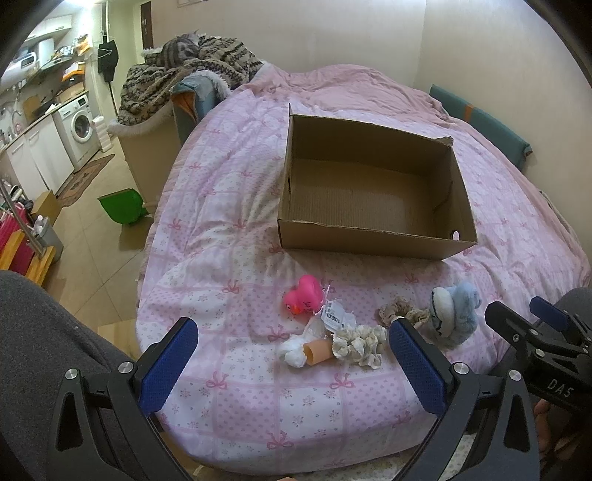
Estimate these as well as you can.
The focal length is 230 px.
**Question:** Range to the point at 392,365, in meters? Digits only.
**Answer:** 0.219

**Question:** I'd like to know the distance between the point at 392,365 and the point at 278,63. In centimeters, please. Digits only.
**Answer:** 180.9

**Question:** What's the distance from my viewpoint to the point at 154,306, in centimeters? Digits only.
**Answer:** 25.1

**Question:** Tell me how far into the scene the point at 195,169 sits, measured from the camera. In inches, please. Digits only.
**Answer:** 15.7

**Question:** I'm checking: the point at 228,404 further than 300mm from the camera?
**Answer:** no

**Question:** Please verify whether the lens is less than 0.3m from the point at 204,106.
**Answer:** no

